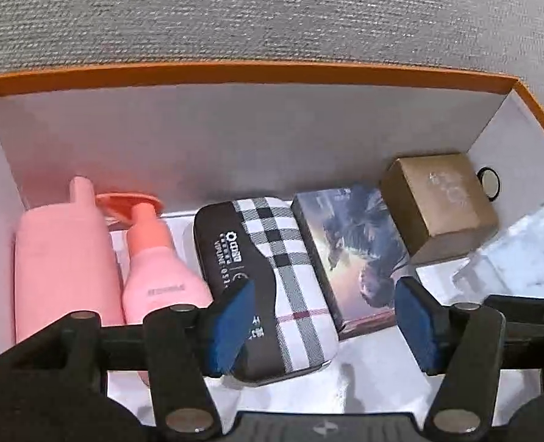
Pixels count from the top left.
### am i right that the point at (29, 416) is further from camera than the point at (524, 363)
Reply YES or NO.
NO.

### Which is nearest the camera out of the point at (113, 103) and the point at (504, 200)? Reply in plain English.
The point at (113, 103) is the nearer one.

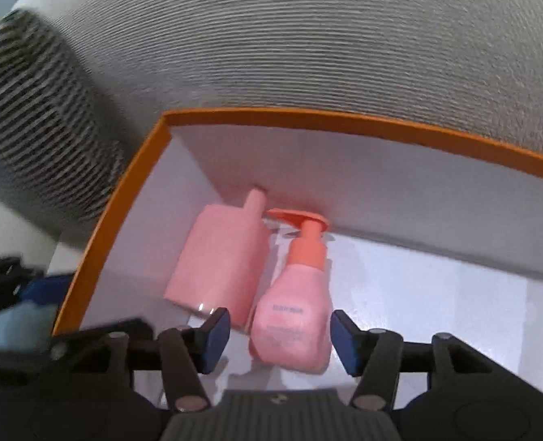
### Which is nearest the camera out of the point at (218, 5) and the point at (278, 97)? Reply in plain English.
The point at (218, 5) is the nearer one.

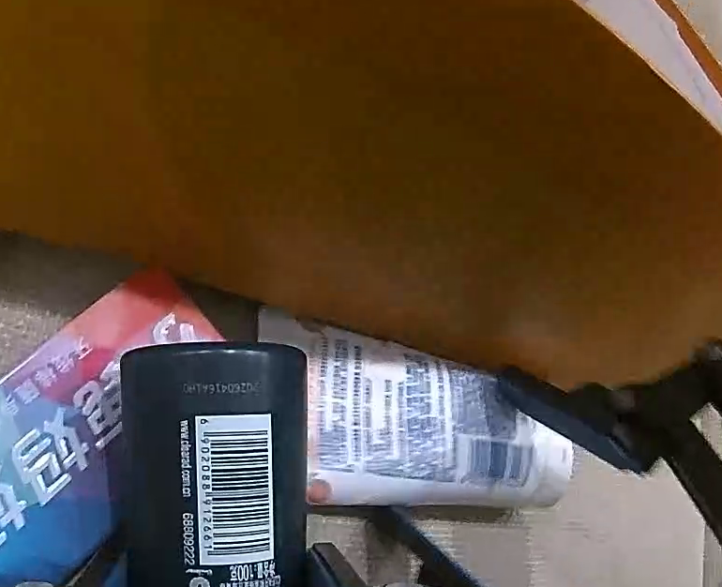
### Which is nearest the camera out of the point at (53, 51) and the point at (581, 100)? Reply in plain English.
The point at (53, 51) is the nearer one.

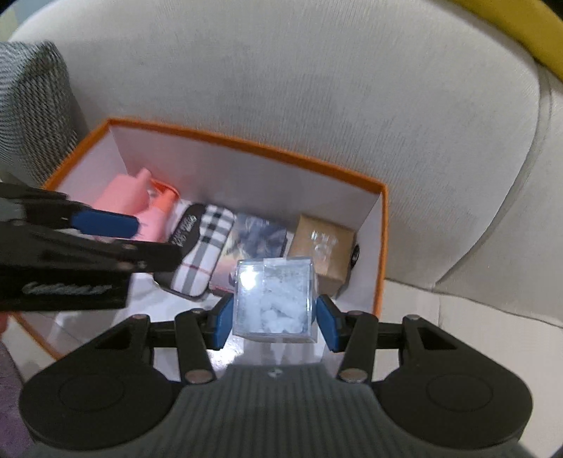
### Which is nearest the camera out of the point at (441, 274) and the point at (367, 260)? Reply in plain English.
The point at (367, 260) is the nearer one.

